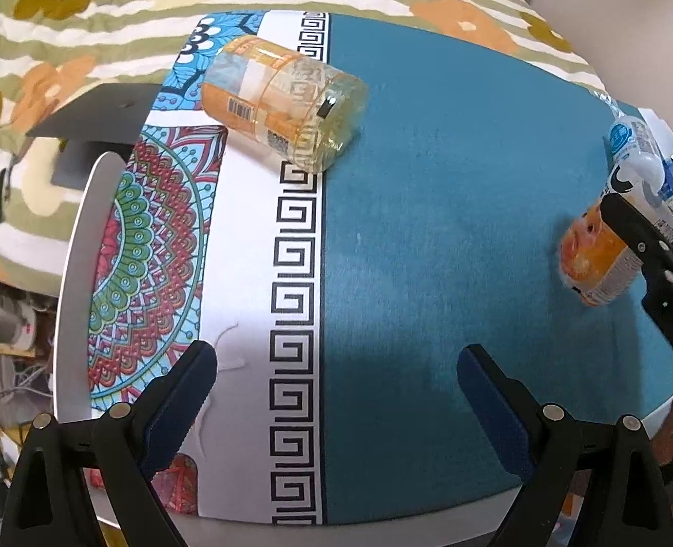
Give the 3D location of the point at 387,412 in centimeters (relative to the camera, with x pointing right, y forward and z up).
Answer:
(2.6, 15.1, -7.2)

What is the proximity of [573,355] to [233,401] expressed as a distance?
217 millimetres

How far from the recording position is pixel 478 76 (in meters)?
0.23

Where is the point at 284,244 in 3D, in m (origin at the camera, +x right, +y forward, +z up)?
(-0.028, 0.168, 0.016)

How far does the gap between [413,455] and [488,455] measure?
4.9cm

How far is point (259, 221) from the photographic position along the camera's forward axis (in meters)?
0.17

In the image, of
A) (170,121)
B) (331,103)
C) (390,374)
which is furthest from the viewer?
(170,121)

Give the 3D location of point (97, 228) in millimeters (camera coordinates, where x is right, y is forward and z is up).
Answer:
(-130, 135, 23)

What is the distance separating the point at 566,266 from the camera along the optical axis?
0.17 meters

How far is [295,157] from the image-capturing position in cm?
15.2

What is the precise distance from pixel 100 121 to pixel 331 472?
457 millimetres

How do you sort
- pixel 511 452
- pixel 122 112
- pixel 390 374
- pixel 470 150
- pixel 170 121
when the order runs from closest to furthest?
1. pixel 511 452
2. pixel 390 374
3. pixel 170 121
4. pixel 470 150
5. pixel 122 112

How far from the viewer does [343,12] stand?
0.49 meters

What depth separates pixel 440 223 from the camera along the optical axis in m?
0.18

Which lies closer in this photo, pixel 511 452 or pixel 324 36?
pixel 511 452

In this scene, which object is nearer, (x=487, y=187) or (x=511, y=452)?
(x=511, y=452)

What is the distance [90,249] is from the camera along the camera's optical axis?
0.13 metres

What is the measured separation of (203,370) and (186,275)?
7.6 centimetres

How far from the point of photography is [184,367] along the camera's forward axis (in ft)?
0.29

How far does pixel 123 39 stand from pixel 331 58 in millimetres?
622

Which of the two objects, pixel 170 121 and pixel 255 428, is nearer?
pixel 255 428

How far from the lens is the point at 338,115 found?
144mm

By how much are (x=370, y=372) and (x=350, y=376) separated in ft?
0.04
